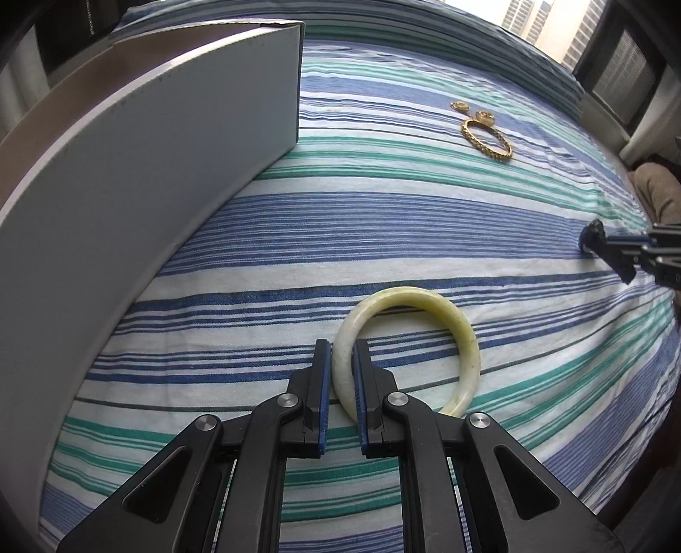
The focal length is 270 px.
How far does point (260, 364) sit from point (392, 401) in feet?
0.23

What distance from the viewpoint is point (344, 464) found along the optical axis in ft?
0.34

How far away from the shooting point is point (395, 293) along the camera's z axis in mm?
133

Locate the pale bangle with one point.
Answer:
(428, 306)

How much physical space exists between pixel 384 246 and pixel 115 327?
170mm

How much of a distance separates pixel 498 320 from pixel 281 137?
0.617ft

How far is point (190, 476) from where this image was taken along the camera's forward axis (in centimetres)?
4.3

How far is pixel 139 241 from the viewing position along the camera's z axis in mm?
106

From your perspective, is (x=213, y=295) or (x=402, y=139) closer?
(x=213, y=295)

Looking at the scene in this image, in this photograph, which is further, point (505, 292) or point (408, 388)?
point (505, 292)

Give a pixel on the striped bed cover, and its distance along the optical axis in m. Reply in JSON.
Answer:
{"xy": [385, 219], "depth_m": 0.166}

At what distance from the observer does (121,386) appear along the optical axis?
3.90 inches

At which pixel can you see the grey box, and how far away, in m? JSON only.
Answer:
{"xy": [147, 176], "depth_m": 0.091}

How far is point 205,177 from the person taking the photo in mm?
127

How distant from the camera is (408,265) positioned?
0.15m

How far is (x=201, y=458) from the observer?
4.9 centimetres

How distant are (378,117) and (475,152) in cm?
10.3

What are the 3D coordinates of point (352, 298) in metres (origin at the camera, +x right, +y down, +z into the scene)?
(0.006, 0.012, 0.140)

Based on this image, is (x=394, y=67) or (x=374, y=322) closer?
(x=374, y=322)

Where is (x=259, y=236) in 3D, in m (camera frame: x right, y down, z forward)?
(-0.047, -0.024, 0.149)
